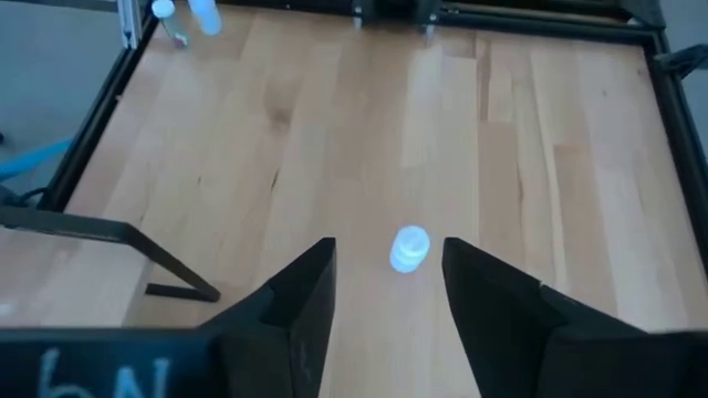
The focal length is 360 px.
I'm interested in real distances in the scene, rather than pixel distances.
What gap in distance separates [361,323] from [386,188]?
0.154 meters

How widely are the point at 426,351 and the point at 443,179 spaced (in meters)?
0.192

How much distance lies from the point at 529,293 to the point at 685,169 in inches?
20.19

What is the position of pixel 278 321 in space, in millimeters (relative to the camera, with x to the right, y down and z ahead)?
(-13, 22, 61)

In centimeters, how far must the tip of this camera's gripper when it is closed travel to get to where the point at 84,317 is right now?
21.7

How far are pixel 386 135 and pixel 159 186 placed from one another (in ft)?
0.925

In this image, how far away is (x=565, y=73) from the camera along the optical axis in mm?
497

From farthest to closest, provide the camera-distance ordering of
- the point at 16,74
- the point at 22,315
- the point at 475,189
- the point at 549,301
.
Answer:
the point at 16,74
the point at 475,189
the point at 22,315
the point at 549,301

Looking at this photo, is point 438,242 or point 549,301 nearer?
point 549,301

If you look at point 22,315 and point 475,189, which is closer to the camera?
point 22,315

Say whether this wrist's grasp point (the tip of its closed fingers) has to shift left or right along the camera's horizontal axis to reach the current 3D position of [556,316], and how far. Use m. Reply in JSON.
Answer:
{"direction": "right", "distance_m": 0.025}

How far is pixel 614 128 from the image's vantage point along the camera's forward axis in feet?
1.500

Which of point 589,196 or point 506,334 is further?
point 589,196

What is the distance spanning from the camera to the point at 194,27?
530mm

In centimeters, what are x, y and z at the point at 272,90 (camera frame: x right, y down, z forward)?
(-10.8, -14.2, 48.1)

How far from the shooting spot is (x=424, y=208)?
410 mm

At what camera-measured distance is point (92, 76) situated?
1.532m

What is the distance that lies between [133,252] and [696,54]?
0.686 m

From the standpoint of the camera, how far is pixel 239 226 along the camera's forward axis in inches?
15.73

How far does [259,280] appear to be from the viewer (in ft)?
1.228

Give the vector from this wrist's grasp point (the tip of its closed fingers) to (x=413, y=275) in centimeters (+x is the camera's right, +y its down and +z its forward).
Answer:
(5.4, 6.7, 26.8)

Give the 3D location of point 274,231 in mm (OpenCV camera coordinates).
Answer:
(-87, 41, 397)

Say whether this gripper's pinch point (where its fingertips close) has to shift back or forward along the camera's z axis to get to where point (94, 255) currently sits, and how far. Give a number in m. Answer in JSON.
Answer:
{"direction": "forward", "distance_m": 0.127}

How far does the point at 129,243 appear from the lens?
216 mm

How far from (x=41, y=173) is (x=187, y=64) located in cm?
120.6

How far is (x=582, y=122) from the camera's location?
1.516ft

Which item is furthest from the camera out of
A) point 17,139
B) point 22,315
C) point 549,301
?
point 17,139
